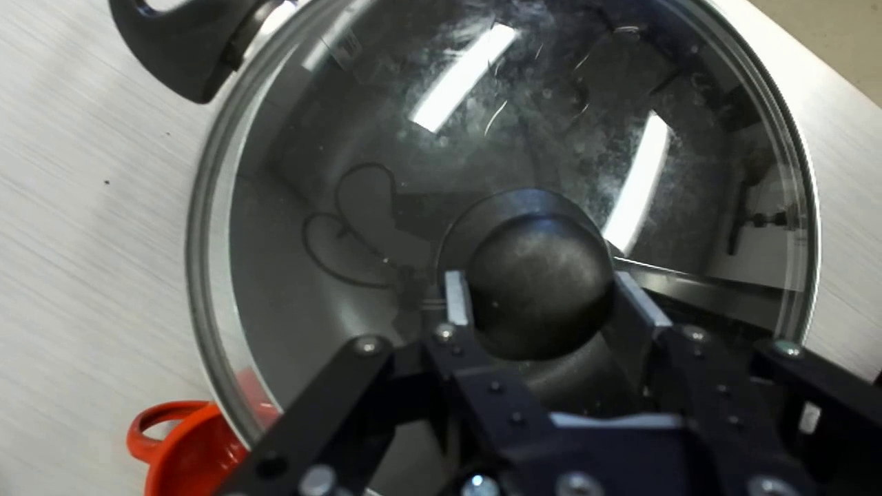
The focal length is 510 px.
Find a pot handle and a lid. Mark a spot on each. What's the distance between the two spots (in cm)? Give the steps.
Pot handle: at (188, 40), depth ≈ 18.4 cm
Lid: at (415, 107), depth ≈ 20.5 cm
Gap across the image ≈ 8.3 cm
Depth gap = 20.5 − 18.4 = 2.1 cm
Total distance = √(gap across the image² + depth gap²) = √(8.3² + 2.1²) = 8.6 cm
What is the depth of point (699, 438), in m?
0.088
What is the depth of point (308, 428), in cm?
9.1
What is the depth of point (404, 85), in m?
0.204
